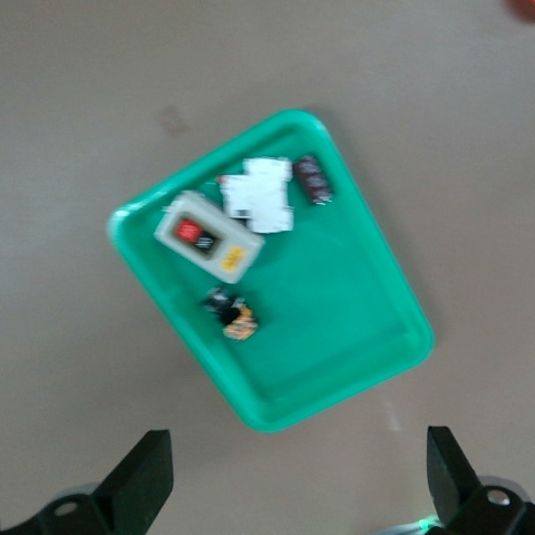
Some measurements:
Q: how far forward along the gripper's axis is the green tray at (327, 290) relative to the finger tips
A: 35.9 cm
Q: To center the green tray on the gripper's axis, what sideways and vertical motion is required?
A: 0.7 cm to the right and 0.9 cm up
